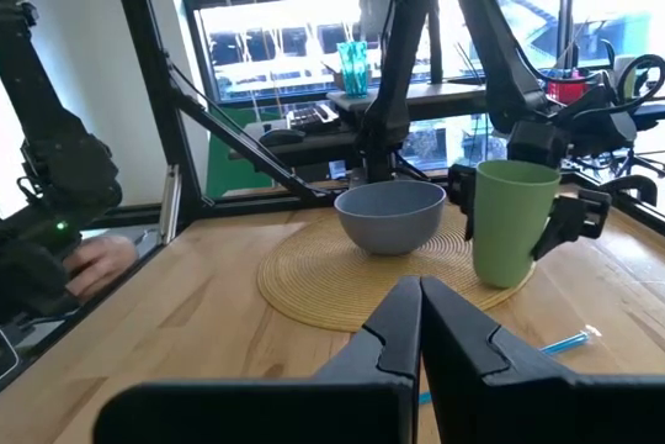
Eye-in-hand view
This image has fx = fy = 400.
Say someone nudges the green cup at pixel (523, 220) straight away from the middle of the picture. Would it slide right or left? Right.
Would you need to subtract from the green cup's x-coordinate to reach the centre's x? Yes.
